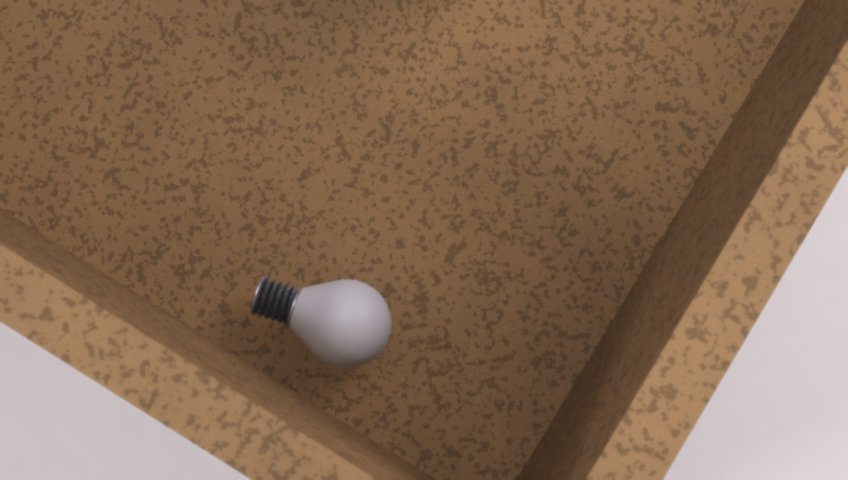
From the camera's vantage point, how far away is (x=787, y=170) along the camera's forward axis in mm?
280

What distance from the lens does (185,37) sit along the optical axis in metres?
0.40

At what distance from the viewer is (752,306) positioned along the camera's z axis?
276 mm

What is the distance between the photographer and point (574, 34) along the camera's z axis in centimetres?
40.2

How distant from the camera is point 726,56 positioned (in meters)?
0.40

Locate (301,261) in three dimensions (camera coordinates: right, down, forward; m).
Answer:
(-0.036, 0.006, 0.394)

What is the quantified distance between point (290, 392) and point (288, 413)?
75mm

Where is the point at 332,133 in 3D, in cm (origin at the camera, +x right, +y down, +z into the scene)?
(-2.7, -3.2, 39.8)

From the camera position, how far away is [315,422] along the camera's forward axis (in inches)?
12.68

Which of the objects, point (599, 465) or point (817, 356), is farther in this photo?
point (817, 356)

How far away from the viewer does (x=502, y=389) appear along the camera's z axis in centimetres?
39.1

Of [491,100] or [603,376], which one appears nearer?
[603,376]

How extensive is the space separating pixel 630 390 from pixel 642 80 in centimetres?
14.2

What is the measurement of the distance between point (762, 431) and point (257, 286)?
0.15 metres

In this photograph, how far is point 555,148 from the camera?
0.40 metres

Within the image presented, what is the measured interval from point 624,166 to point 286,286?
0.351ft

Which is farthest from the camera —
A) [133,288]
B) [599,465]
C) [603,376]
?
[133,288]
